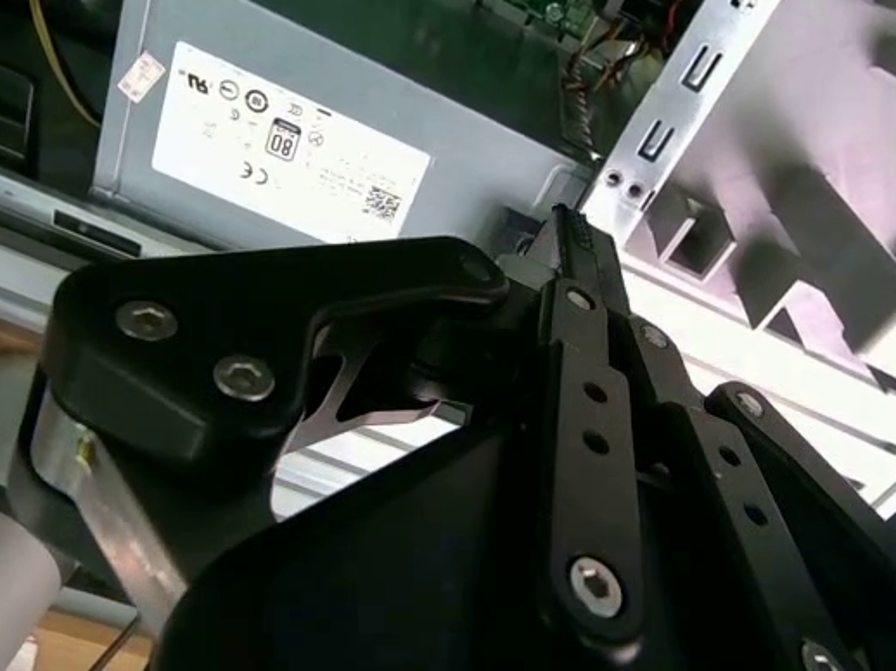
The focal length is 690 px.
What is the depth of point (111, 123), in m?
0.20
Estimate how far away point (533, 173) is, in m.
0.21
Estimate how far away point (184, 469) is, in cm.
7.2
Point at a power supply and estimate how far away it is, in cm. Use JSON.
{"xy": [315, 128], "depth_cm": 20.3}
